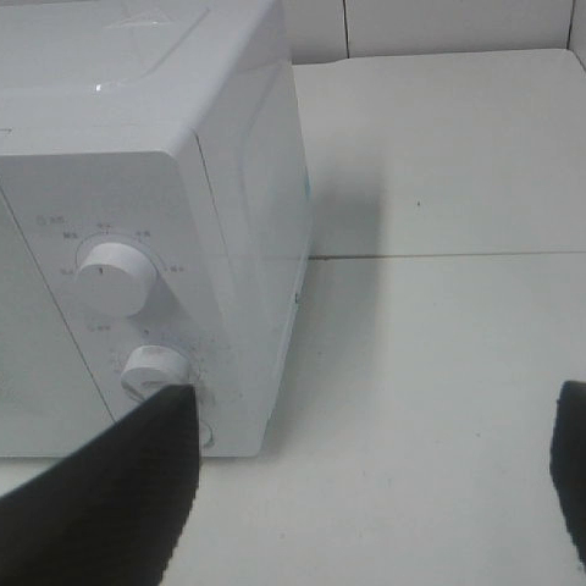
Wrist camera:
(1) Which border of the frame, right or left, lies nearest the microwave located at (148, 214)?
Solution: Left
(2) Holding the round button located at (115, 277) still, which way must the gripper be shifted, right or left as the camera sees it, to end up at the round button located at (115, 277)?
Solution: Left
